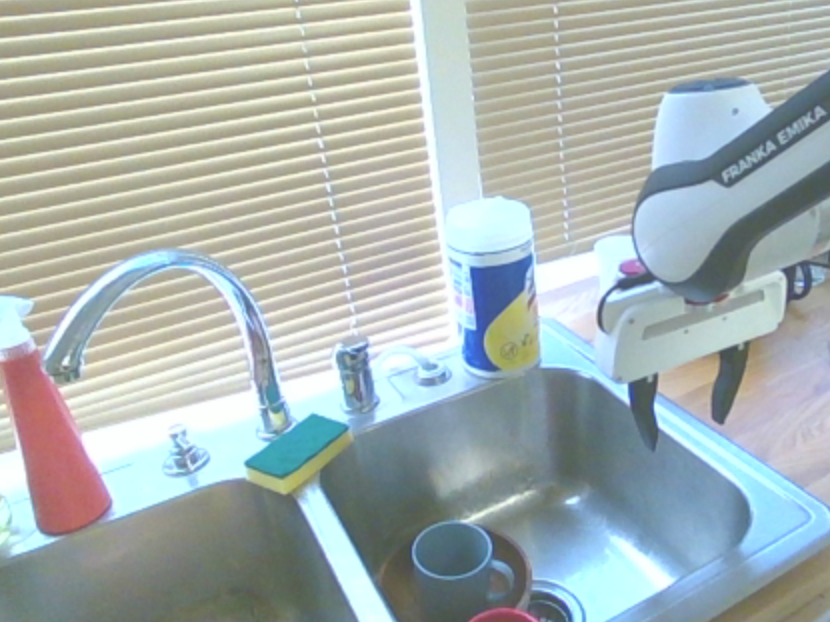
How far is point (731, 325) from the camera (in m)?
0.745
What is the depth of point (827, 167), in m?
0.454
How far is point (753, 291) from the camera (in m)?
0.746
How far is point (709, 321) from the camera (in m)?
0.730
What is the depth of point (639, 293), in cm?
69.7
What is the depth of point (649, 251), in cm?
56.3
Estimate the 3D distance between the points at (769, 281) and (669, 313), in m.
0.106
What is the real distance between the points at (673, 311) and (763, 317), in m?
0.112
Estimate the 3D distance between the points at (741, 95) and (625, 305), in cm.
19.8
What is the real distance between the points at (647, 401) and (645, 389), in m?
0.014
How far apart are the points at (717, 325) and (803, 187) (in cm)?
28.9
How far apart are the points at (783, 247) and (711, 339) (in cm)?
20.0
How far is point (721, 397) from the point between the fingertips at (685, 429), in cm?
4.8
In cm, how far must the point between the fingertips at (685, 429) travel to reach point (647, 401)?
8.2
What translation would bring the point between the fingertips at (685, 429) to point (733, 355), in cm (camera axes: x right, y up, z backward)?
4.2, 7.7, 2.4
